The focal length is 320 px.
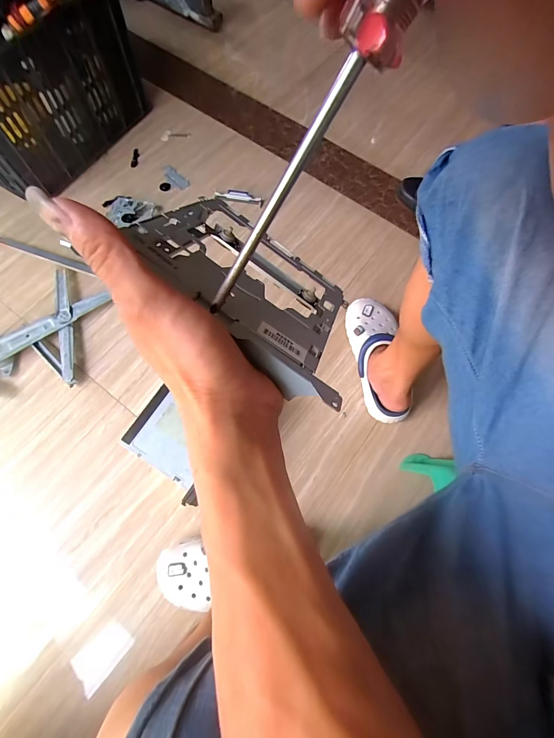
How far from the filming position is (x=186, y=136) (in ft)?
3.17

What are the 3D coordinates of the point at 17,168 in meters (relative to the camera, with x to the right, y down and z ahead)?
(-0.620, -0.477, 0.759)

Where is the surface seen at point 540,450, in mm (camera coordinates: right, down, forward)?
(233, 73, 284)

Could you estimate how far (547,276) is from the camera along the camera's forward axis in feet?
0.91

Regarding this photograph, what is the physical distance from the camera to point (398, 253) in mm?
847

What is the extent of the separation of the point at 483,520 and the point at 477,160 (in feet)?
1.03

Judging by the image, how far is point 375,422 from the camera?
70.2 centimetres

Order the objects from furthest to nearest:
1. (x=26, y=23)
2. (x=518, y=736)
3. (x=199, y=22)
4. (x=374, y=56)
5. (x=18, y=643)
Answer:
(x=199, y=22), (x=26, y=23), (x=18, y=643), (x=518, y=736), (x=374, y=56)

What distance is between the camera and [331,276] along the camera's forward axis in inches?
32.79

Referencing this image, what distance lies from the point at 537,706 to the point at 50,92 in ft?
4.12

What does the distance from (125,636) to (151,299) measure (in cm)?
71.1

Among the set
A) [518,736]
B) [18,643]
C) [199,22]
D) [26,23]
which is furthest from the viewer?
[199,22]

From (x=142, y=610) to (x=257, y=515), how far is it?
0.63m

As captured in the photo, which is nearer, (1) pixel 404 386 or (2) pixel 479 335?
(2) pixel 479 335

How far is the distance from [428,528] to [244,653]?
0.20m

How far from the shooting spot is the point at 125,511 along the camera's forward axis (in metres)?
0.63

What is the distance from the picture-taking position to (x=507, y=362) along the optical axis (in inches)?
11.69

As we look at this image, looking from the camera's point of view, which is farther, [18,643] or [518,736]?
[18,643]

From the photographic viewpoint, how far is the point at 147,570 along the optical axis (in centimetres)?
60.0

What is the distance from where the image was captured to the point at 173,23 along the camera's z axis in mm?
1100

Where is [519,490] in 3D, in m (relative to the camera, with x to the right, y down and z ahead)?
(0.214, 0.109, 0.284)

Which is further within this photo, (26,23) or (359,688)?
(26,23)

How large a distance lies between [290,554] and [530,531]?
245 millimetres
